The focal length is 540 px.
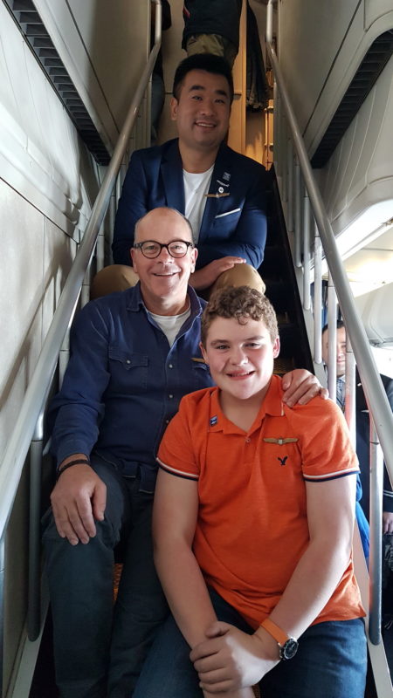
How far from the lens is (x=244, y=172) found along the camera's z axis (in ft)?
7.54

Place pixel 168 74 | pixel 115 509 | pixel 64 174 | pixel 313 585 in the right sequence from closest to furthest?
pixel 313 585 → pixel 115 509 → pixel 64 174 → pixel 168 74

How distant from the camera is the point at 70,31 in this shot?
5.68 ft

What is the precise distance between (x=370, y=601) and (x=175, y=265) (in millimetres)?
964

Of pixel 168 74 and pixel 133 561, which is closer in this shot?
pixel 133 561

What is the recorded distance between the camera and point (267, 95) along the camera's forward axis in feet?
14.5

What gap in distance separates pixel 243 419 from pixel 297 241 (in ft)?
4.76

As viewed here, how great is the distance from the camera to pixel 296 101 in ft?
9.23

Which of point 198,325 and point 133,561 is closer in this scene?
point 133,561

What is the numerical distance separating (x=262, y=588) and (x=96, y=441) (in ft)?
1.82

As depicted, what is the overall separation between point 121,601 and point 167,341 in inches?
25.8

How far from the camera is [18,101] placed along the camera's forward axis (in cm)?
133

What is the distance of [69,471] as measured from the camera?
3.84ft

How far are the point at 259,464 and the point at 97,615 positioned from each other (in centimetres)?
44

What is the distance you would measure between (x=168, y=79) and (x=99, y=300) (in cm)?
313

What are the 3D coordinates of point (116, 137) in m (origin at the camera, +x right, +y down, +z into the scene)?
(-0.38, -1.01, 2.58)

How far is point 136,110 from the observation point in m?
2.41

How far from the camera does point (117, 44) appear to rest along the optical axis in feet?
8.66

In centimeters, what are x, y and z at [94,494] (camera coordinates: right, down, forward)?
(-22, 31, 115)

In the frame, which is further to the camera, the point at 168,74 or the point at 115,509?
the point at 168,74

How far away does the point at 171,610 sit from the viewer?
1084 mm

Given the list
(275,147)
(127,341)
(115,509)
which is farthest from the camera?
(275,147)

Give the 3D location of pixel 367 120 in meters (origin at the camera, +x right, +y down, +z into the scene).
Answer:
(0.60, -0.80, 1.90)
